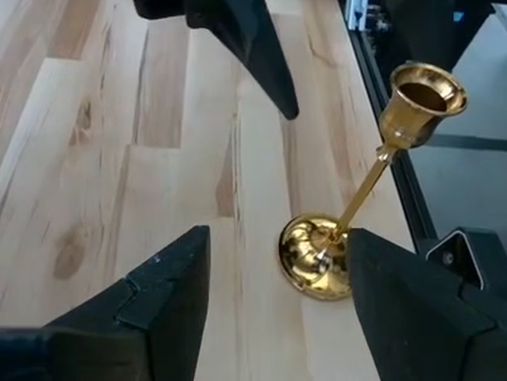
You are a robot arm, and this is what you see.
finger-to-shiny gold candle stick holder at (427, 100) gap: 110 mm
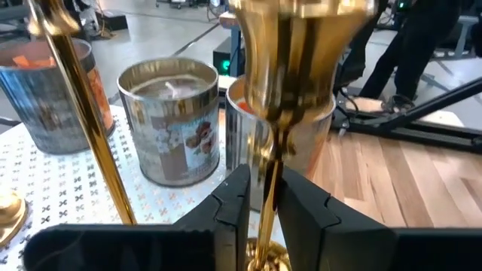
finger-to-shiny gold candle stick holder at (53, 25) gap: 91 mm
